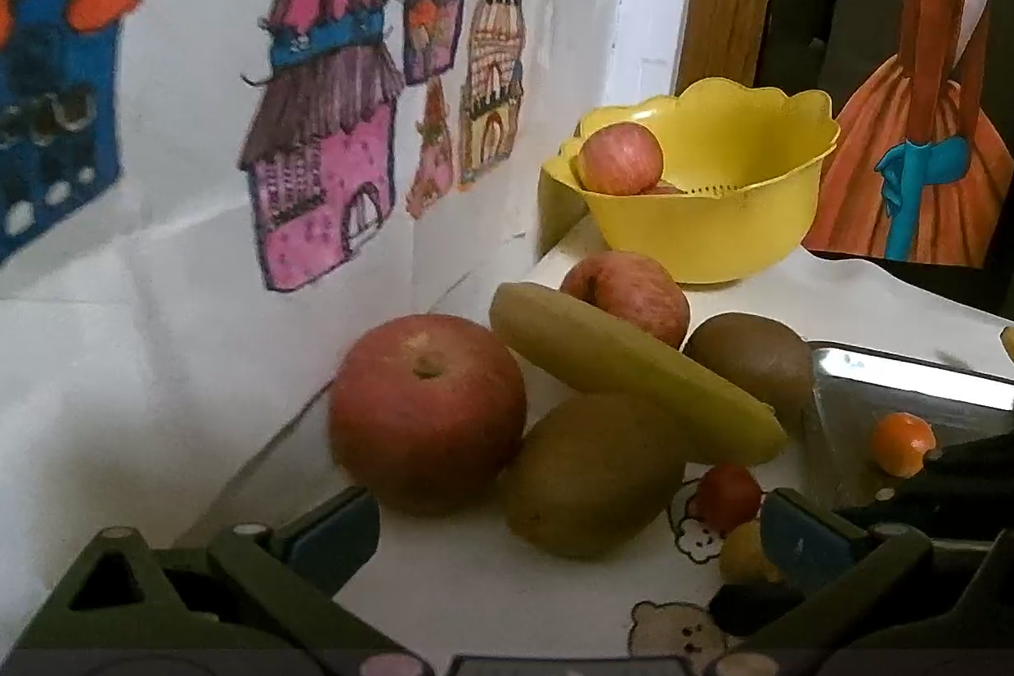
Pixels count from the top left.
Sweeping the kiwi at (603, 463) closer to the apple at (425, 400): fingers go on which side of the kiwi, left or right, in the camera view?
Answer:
right
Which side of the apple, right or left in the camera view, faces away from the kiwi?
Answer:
left
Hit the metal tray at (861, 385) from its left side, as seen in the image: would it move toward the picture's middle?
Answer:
no
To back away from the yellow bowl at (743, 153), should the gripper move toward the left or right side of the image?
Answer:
left
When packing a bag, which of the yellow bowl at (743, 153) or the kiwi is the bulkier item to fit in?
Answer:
the yellow bowl
